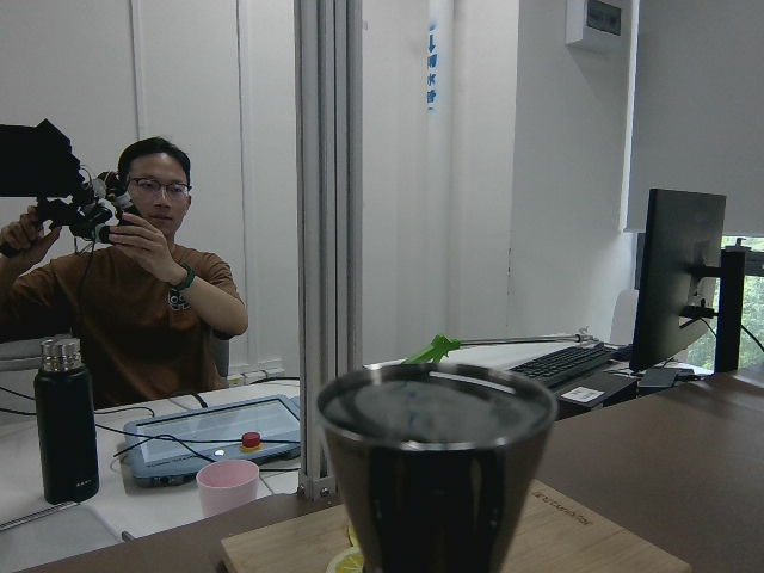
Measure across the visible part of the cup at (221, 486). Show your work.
Real size ≈ 6.9 cm
Endpoints: (199, 491), (258, 479)
Size in pixels = √((258 - 199)² + (491 - 479)²) = 60 px
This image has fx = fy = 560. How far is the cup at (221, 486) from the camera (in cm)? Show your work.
Distance = focal length · real size / size in pixels = 560 · 6.9 / 60 = 64.4 cm
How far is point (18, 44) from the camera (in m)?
1.965
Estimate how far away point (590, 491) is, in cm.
61.9
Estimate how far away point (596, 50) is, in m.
2.596
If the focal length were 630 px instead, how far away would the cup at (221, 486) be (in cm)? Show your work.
Distance = focal length · real size / size in pixels = 630 · 6.9 / 60 = 72.5 cm
